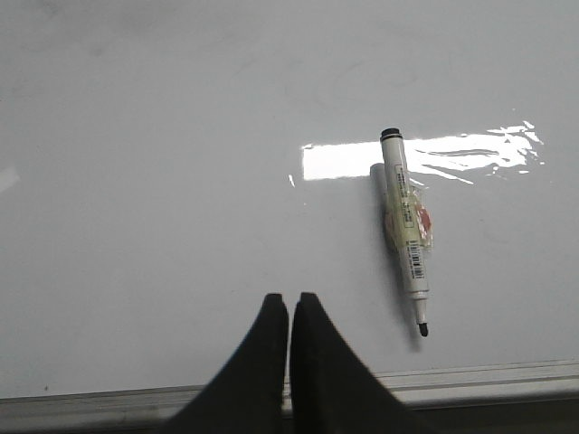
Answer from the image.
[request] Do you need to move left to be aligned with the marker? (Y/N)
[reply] N
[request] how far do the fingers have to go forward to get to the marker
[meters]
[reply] 0.165
